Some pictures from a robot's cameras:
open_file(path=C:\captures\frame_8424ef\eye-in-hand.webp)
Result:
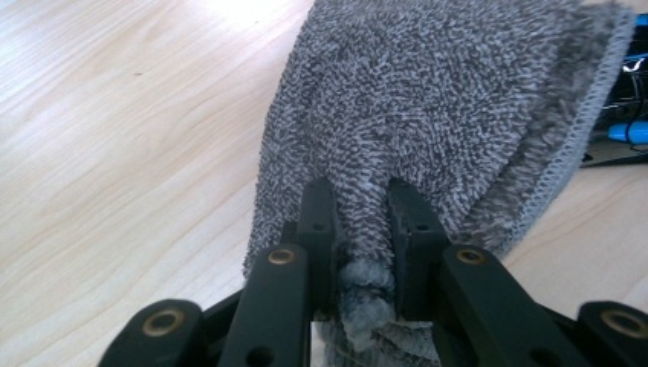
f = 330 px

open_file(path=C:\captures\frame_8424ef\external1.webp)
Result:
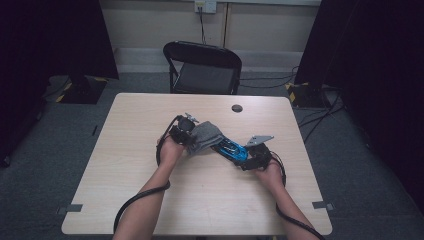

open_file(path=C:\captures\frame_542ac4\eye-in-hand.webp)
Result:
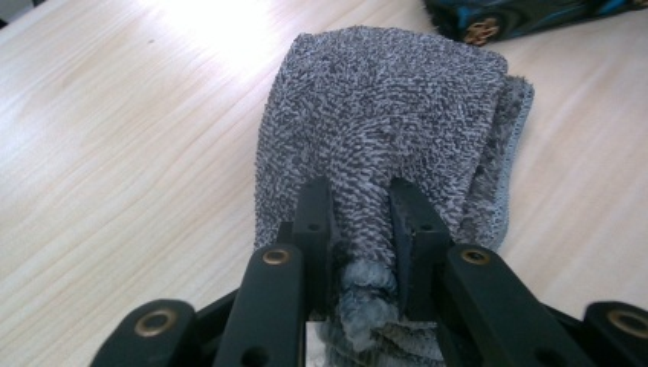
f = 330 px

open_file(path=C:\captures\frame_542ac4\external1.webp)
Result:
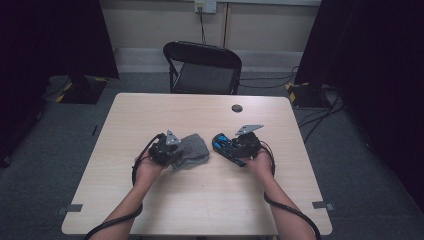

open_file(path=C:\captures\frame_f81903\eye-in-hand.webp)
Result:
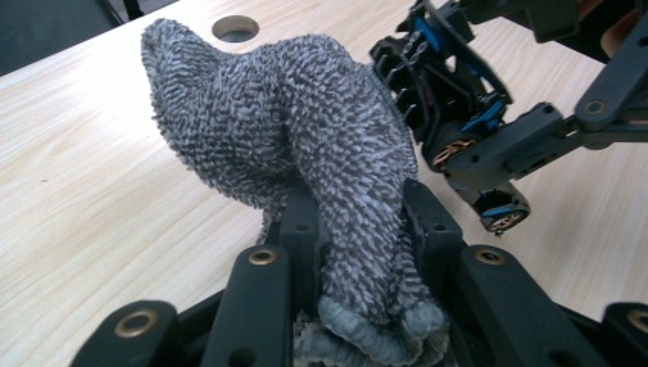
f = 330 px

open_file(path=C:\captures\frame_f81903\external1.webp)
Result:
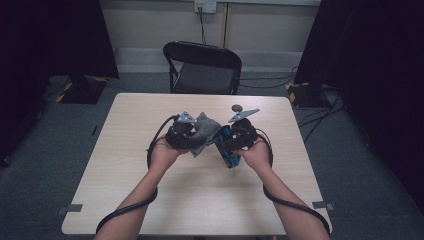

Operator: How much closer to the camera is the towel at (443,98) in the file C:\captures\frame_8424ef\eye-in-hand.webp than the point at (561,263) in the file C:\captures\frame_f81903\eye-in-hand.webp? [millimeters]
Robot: 126 mm
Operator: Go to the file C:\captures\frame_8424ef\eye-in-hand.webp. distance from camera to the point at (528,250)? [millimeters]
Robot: 143 mm
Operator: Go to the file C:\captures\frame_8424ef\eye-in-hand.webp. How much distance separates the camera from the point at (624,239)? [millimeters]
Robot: 141 mm
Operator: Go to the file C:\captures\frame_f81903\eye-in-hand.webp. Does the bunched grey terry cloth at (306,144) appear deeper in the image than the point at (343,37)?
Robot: no
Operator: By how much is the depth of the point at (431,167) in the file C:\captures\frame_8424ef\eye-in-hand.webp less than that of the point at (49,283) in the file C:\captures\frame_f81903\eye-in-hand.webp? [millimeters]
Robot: 99 mm
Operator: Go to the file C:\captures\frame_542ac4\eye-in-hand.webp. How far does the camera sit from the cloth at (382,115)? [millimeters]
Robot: 107 mm
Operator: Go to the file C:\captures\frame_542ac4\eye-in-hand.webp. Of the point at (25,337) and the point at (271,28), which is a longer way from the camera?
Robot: the point at (271,28)
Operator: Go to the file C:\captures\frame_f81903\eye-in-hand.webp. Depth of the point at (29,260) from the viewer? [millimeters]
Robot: 212 mm
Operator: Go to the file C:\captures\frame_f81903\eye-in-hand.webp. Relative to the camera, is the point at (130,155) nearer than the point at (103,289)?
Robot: no
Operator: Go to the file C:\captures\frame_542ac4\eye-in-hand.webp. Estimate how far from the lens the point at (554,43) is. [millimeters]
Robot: 185 mm
